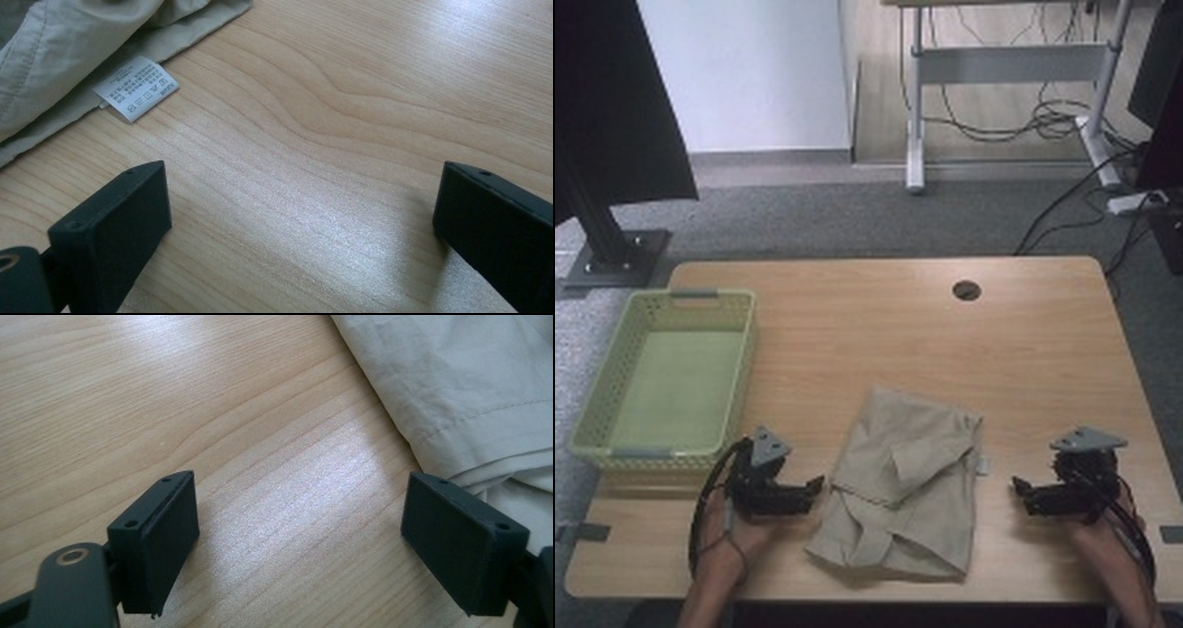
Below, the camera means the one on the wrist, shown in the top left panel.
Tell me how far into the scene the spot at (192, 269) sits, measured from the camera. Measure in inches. 3.6 in
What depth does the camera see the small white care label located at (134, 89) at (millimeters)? 120 mm
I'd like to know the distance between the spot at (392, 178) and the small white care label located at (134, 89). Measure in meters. 0.110 m
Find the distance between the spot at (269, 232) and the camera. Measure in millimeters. 97 mm
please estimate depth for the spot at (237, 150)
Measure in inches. 4.4 in
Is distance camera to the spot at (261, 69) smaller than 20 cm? yes
